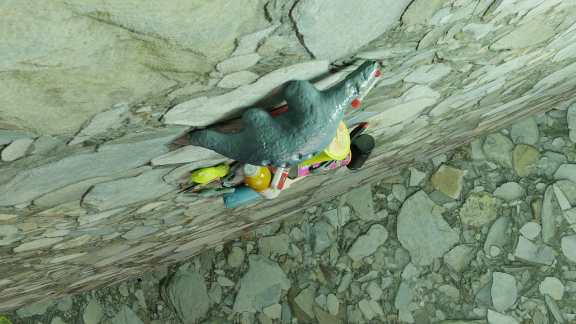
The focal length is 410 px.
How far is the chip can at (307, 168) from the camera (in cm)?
116.7
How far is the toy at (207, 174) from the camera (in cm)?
101.1
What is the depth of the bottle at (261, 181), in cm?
105.0
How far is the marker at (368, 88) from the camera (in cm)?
85.4
